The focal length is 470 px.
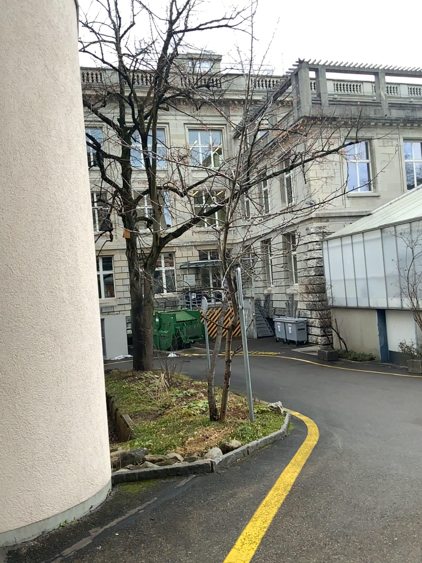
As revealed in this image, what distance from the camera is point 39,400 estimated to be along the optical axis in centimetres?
333

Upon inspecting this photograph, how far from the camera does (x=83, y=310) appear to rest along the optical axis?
12.9 feet

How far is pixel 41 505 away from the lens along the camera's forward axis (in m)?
3.31

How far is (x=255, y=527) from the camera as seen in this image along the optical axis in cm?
324

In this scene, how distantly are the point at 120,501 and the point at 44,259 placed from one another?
205 cm

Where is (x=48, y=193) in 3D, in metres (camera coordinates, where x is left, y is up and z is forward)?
(1.23, 0.62, 3.56)

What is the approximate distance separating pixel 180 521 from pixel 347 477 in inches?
61.5

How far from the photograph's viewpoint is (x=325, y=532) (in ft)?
10.3

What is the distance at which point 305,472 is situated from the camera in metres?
4.24

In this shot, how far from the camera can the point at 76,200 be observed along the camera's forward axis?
3.89 metres

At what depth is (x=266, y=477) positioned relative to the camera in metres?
4.22

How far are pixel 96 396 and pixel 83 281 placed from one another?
97cm

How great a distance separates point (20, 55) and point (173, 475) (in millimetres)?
3816

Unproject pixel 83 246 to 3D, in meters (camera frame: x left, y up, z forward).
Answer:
(1.08, 0.25, 4.01)

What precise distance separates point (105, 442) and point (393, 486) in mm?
2422

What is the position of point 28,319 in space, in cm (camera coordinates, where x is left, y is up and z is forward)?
(128, -31, 331)

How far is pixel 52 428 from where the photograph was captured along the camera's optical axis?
342cm
